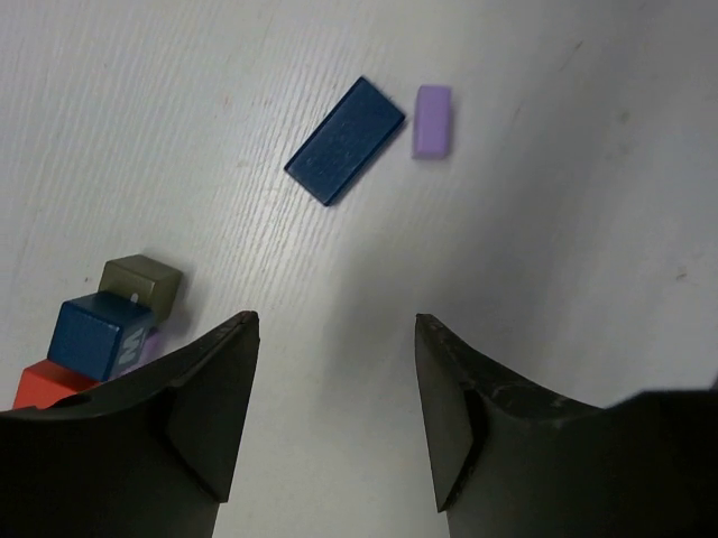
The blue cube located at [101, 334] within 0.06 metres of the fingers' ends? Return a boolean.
false
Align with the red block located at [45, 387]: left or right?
Should be left.
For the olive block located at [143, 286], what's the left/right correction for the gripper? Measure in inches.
Close to 3.9 inches left.
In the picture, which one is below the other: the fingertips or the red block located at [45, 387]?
The red block located at [45, 387] appears below the fingertips in the picture.
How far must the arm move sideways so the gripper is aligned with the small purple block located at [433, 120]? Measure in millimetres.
Best guess: 42 millimetres right.
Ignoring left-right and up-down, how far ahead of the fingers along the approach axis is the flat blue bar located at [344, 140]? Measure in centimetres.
Approx. 10.6 centimetres.
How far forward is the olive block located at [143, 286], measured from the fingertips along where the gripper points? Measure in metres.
Roughly 0.051 metres.
